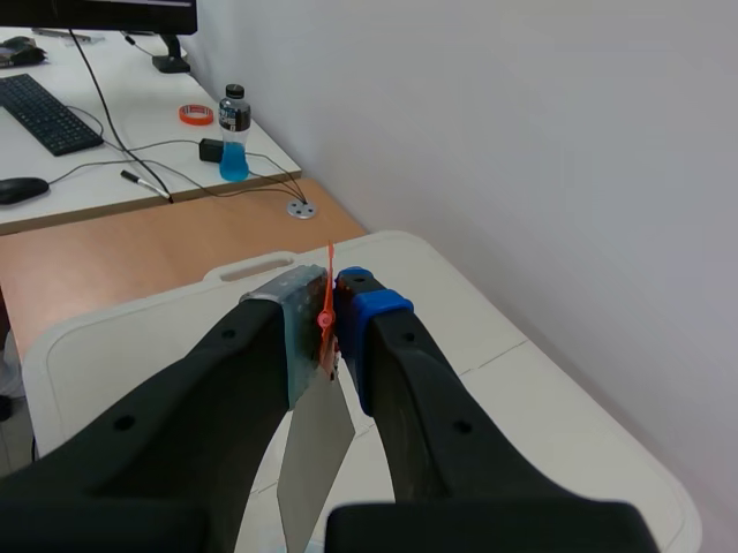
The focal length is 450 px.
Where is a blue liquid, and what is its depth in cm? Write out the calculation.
Pixel: (234, 167)
Edge pixels: (234, 143), (234, 181)
Span in pixels = 181 - 143 = 38 px
True span ≈ 8.9 cm
Distance = focal length * true span / span in pixels = 450 * 8.9 / 38 = 105.4 cm
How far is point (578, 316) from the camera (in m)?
0.705
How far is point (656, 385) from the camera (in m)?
0.640
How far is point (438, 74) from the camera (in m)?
0.765
